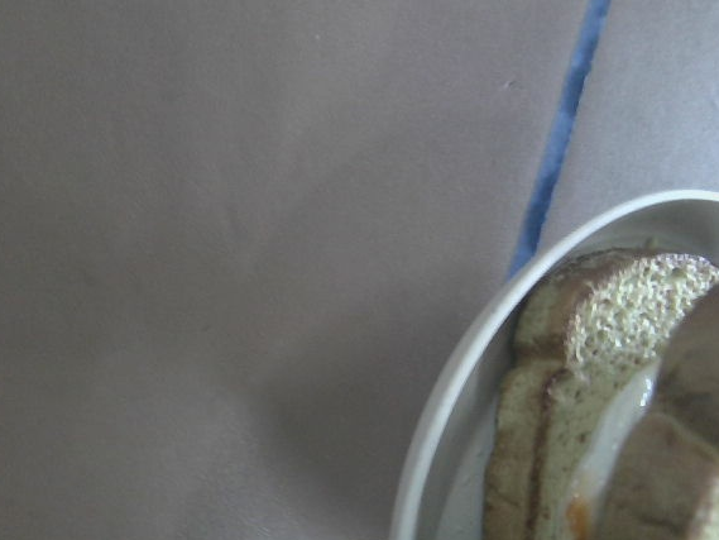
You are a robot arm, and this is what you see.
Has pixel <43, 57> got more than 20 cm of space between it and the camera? No.
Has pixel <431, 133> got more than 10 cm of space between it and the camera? Yes.
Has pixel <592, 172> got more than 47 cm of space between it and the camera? No.
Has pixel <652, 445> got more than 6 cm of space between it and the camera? Yes.
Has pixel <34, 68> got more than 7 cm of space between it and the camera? Yes.
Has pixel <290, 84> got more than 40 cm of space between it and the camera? No.
